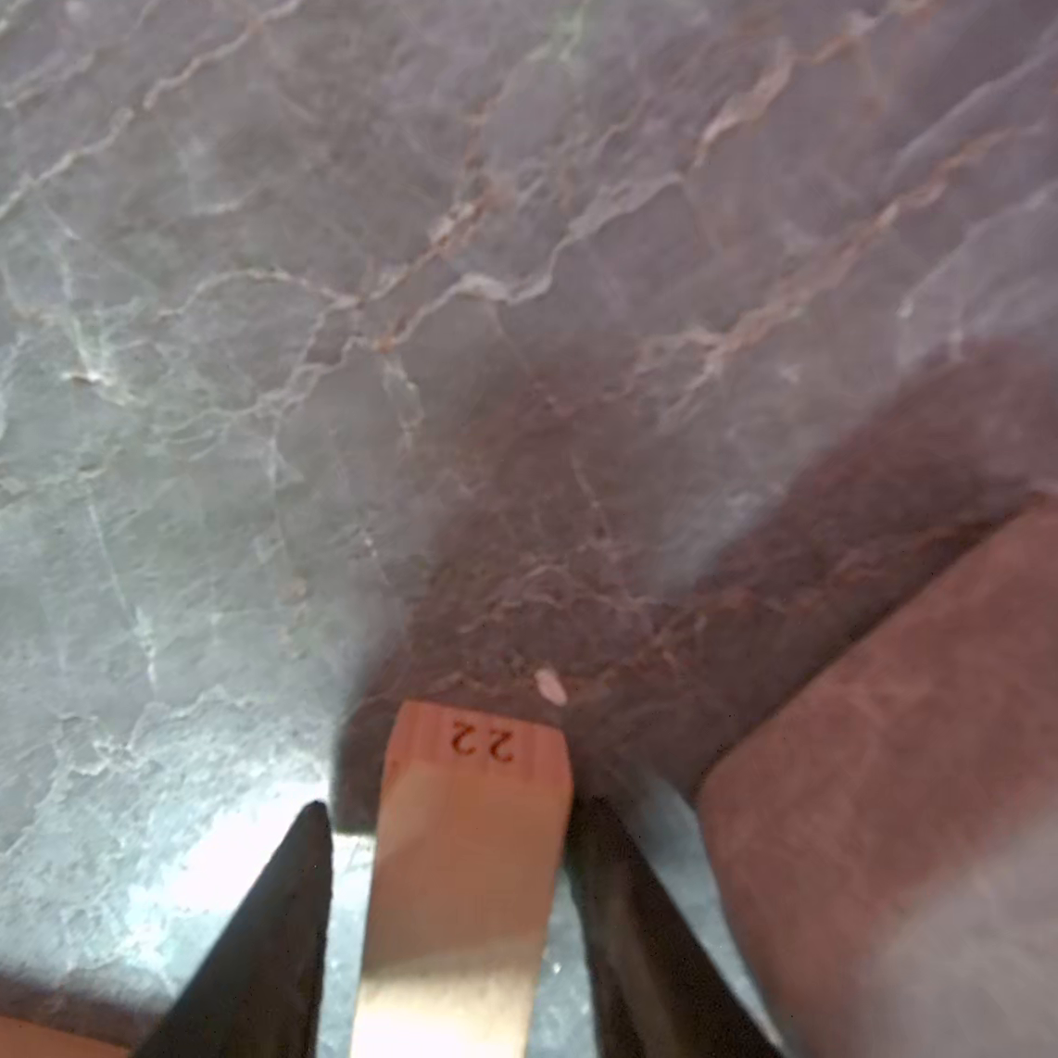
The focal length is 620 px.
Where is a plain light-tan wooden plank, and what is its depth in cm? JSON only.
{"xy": [477, 774], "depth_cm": 8.2}
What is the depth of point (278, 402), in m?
0.09
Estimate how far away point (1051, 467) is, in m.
0.08
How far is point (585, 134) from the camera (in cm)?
8.0
